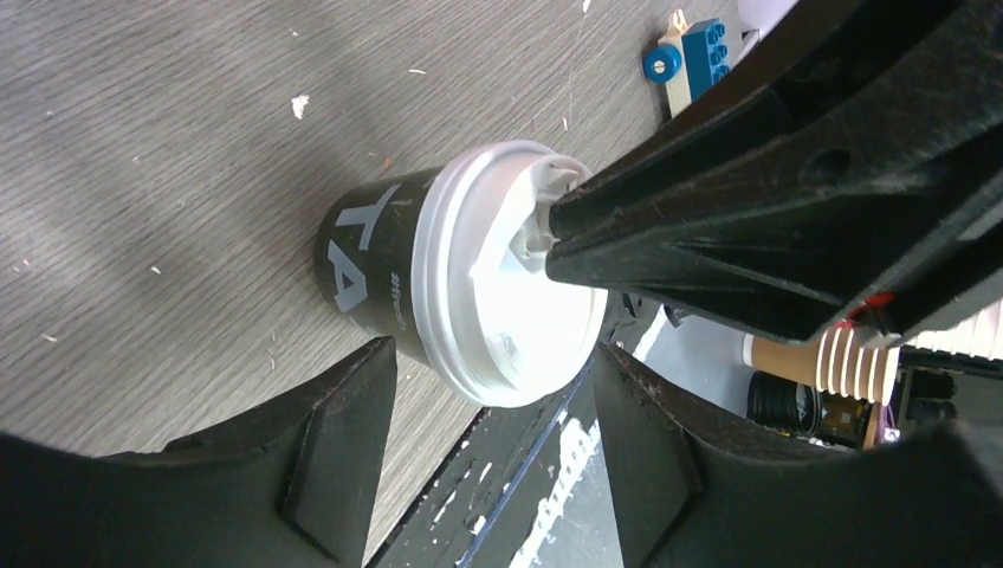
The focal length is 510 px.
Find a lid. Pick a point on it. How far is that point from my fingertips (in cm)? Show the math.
Where the fingertips would meet: at (492, 348), depth ≈ 14.9 cm
Lid: at (510, 324), depth ≈ 15.3 cm
Ahead = object depth - fingertip depth = 15.3 - 14.9 = 0.4 cm
Right of the fingertips ≈ 0.5 cm
Down from the fingertips ≈ -0.7 cm
Total distance = √(ahead² + right² + down²) = √(0.4² + 0.5² + (-0.7)²) = 0.9 cm
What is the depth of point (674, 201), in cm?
13.0
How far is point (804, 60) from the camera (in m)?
0.117
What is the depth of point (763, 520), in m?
0.054
